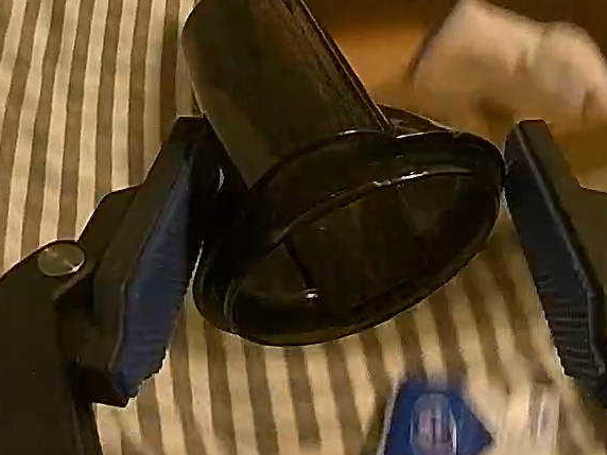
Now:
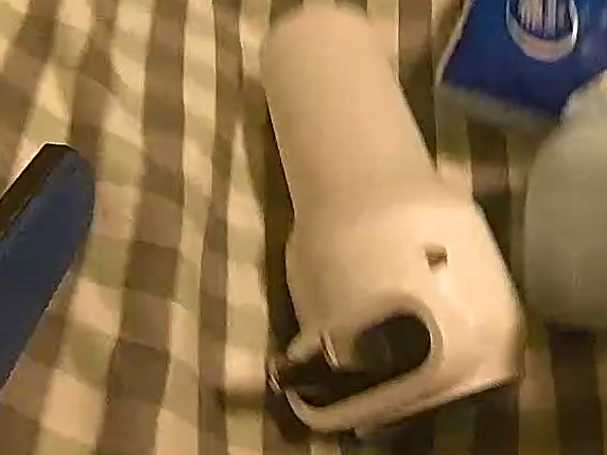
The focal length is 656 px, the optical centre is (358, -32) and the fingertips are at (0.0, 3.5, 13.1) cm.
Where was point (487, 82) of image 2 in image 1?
out of view
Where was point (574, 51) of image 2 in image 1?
[456, 452]
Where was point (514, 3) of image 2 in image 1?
[415, 425]
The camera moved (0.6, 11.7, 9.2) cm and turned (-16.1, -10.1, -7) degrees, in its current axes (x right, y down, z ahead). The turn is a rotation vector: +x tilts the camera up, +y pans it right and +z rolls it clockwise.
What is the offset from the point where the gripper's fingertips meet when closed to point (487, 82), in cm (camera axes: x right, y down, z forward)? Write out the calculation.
In image 1: out of view, so can't triangulate
Depth by eye ≈ 15.6 cm
Right of the camera ≈ 3.2 cm
Down from the camera ≈ 2.8 cm
Offset = (right, down, depth) − fingertips = (3.2, 2.8, 15.6) − (0.0, 3.5, 13.1) = (3.2, -0.7, 2.5) cm
Between the fingers? no
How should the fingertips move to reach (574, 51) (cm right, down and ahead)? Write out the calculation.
In image 1: (456, 452)
Lens distortion: too large to triangulate
Depth by eye ≈ 15.6 cm
Right of the camera ≈ 5.4 cm
Down from the camera ≈ 2.1 cm
Offset = (right, down, depth) − fingertips = (5.4, 2.1, 15.6) − (0.0, 3.5, 13.1) = (5.4, -1.4, 2.5) cm
Between the fingers? no
